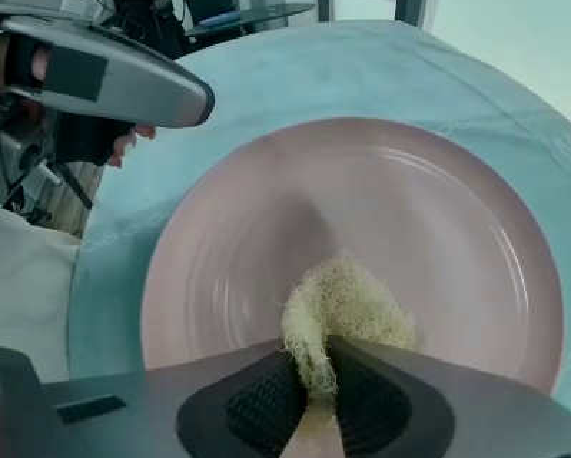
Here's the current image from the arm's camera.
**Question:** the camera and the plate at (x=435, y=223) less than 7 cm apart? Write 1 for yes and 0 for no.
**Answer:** 0

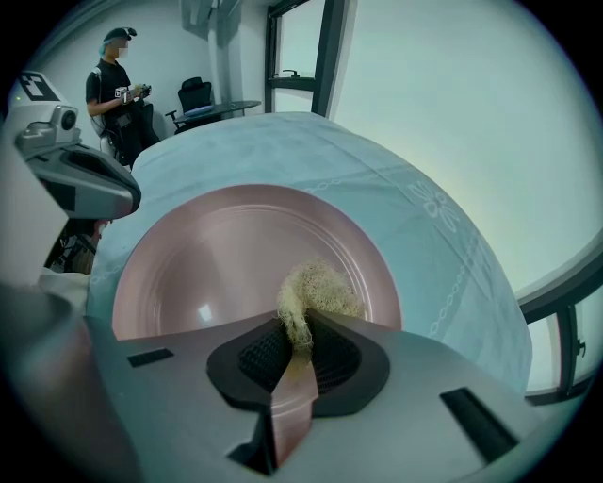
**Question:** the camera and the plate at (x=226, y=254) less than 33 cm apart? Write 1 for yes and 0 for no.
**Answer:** 1

